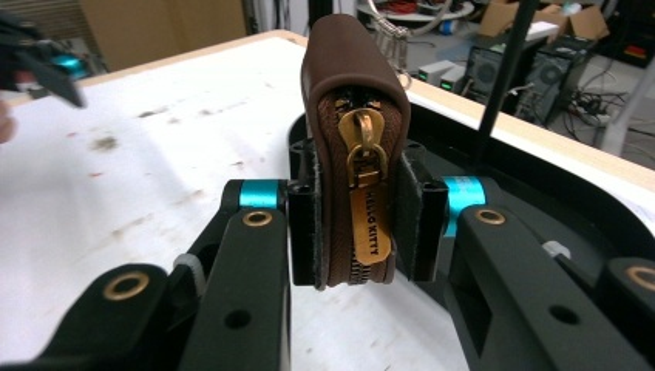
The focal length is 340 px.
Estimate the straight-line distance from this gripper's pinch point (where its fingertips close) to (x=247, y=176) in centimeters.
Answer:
21.6

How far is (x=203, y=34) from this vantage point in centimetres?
181.8

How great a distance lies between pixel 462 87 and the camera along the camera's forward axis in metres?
1.52

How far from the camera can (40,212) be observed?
11.12 inches

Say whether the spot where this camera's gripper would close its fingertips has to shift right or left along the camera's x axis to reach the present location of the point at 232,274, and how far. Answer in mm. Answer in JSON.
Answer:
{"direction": "left", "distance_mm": 25}

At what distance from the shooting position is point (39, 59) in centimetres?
20.4

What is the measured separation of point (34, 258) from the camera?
0.807 ft

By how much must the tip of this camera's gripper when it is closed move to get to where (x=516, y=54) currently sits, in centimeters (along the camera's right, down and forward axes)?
(12.7, -10.0, 12.7)

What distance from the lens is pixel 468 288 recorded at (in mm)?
77

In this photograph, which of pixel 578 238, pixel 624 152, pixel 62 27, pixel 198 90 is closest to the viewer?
pixel 578 238

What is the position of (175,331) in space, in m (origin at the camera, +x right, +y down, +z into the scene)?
(-0.025, 0.025, 0.056)

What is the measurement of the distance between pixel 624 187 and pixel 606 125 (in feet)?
5.10

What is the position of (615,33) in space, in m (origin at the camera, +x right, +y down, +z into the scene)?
(1.764, -0.928, 2.042)

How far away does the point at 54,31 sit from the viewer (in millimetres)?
1738

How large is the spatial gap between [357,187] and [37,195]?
0.34 metres

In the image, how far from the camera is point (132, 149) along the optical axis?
1.150 ft

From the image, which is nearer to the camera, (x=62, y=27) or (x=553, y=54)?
(x=553, y=54)

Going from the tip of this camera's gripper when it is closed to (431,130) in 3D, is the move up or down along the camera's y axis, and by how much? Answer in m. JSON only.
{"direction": "up", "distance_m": 0.062}

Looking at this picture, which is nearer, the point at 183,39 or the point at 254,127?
the point at 254,127

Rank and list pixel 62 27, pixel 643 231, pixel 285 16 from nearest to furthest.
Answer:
pixel 643 231 → pixel 285 16 → pixel 62 27

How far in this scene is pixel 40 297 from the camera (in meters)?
0.22

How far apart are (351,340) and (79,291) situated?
184 mm

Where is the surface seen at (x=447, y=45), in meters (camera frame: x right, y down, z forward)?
(0.873, -1.013, 2.430)

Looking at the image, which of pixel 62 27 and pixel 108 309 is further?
pixel 62 27

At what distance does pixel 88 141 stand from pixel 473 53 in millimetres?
1465

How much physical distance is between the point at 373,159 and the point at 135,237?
0.24 m

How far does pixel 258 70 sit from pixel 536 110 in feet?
4.74
